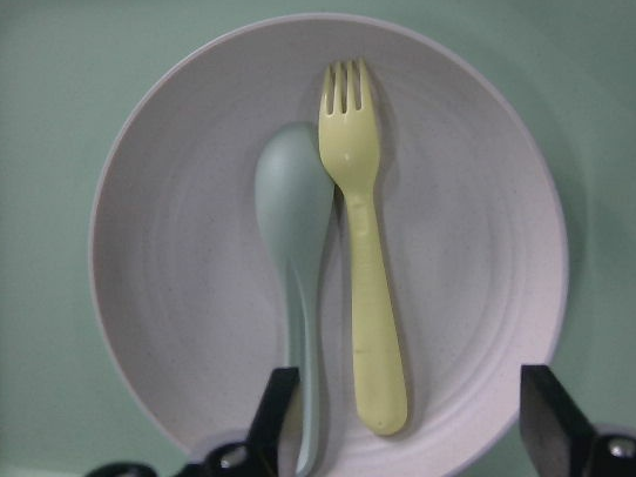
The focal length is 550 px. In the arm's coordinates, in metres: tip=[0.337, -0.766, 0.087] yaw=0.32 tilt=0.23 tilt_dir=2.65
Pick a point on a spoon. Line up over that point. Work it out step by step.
Spoon: at (293, 188)
Where the gripper would land: (426, 342)
Gap right in the picture ≈ -0.052 m
Gap up in the picture ≈ 0.067 m
Picture right, in the arm's axes = (cos(yaw), sin(yaw)) = (cos(0.32), sin(0.32)) = (0.949, 0.315)
Picture up, in the arm's axes = (-sin(yaw), cos(yaw)) = (-0.315, 0.949)
Move = gap right · picture right + gap up · picture up = -0.052 · (0.949, 0.315) + 0.067 · (-0.315, 0.949) = (-0.070, 0.047) m
New position = tip + move = (0.337, -0.766) + (-0.070, 0.047) = (0.267, -0.719) m
Distance to move = √((-0.070)² + 0.047²) = 0.084 m
Lined up already (within 0.02 m)? 0.084 ≥ 0.02, so no
